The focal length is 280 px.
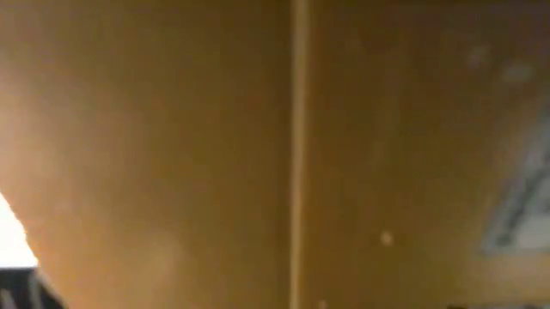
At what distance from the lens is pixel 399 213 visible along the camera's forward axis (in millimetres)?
50
